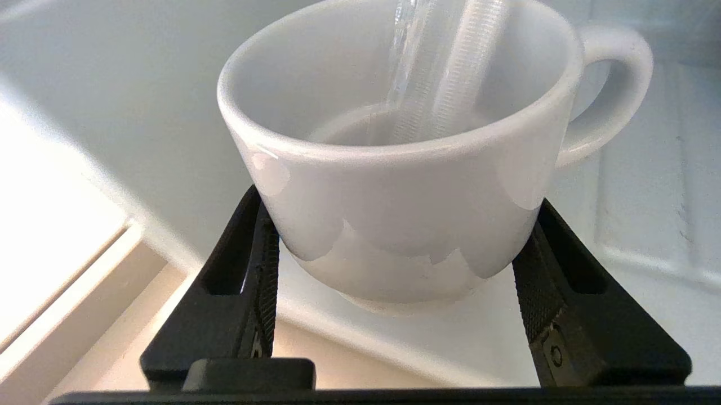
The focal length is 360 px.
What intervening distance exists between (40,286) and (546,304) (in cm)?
31.2

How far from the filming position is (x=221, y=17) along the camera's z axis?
17.6 cm

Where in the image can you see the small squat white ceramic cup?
(406,185)

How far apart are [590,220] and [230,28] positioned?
0.189 meters

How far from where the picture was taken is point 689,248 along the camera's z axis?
0.140 m

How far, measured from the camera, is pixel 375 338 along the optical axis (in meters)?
0.151

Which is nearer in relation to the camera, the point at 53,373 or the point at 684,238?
the point at 684,238

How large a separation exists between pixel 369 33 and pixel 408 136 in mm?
39

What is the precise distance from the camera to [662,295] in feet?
0.436

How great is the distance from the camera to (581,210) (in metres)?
0.158

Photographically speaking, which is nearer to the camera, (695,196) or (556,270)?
(556,270)

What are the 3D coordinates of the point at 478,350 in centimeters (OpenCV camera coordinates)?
(4.4, 5.4, 13.6)

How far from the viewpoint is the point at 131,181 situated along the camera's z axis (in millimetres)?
154

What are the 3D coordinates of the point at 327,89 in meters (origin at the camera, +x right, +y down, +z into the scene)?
(-0.012, -0.042, 0.135)

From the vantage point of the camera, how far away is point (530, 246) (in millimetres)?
104

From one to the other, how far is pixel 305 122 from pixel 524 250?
3.32 inches

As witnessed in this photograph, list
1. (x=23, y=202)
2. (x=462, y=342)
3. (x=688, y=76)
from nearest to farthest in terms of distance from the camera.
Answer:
(x=462, y=342)
(x=688, y=76)
(x=23, y=202)

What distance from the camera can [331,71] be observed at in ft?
0.433
